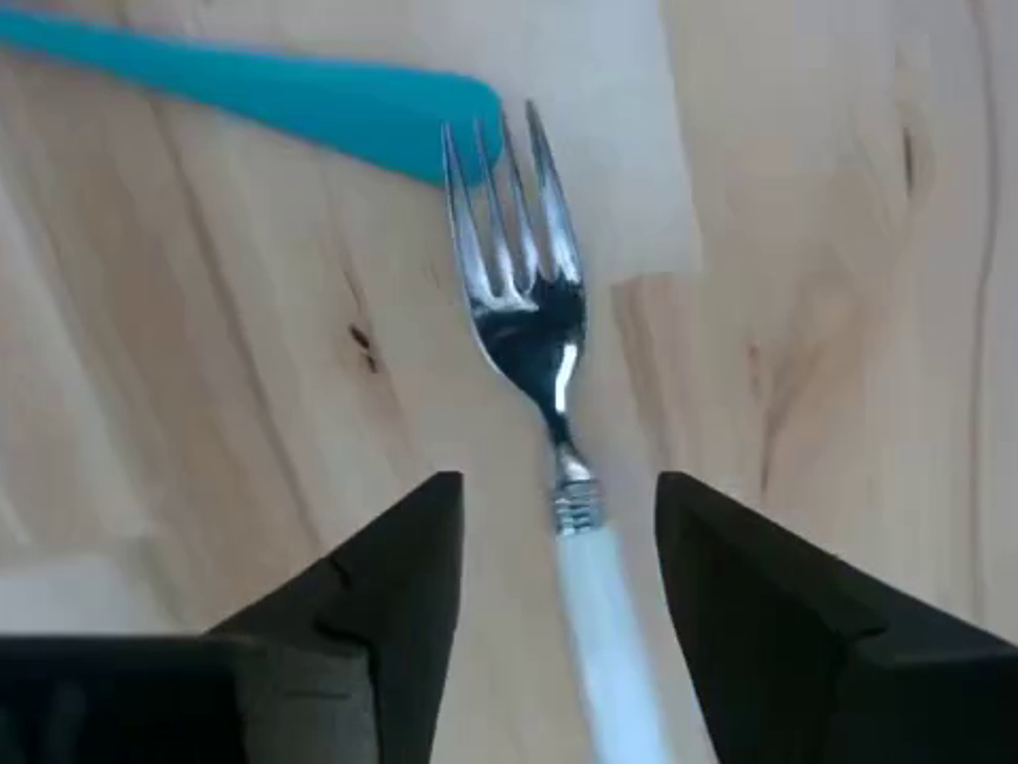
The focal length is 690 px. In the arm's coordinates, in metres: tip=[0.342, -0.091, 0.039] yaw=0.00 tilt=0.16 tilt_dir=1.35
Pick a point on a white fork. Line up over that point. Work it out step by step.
White fork: at (565, 459)
Where the gripper would land: (542, 433)
Gap right in the image ≈ 0.005 m
Gap up in the image ≈ -0.006 m
Image right, in the arm's axes = (cos(yaw), sin(yaw)) = (cos(0.00), sin(0.00)) = (1.000, 0.000)
Image up, in the arm's axes = (-sin(yaw), cos(yaw)) = (0.000, 1.000)
Move = gap right · image right + gap up · image up = 0.005 · (1.000, 0.000) + (-0.006) · (0.000, 1.000) = (0.005, -0.006) m
Goal = tip + move = (0.342, -0.091) + (0.005, -0.006) = (0.347, -0.097) m
Length of the move = √(0.005² + (-0.006)²) = 0.008 m
Lined up before moving (within 0.02 m)? 0.008 < 0.02, so yes
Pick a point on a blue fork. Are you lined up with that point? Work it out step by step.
Blue fork: at (213, 79)
Where the gripper would land: (542, 433)
Gap right in the image ≈ -0.064 m
Gap up in the image ≈ 0.071 m
Image right, in the arm's axes = (cos(yaw), sin(yaw)) = (cos(0.00), sin(0.00)) = (1.000, 0.000)
Image up, in the arm's axes = (-sin(yaw), cos(yaw)) = (0.000, 1.000)
Move = gap right · image right + gap up · image up = -0.064 · (1.000, 0.000) + 0.071 · (0.000, 1.000) = (-0.064, 0.071) m
Goal = tip + move = (0.342, -0.091) + (-0.064, 0.071) = (0.278, -0.020) m
Length of the move = √((-0.064)² + 0.071²) = 0.096 m
Lined up (within 0.02 m)? 0.096 ≥ 0.02, so no
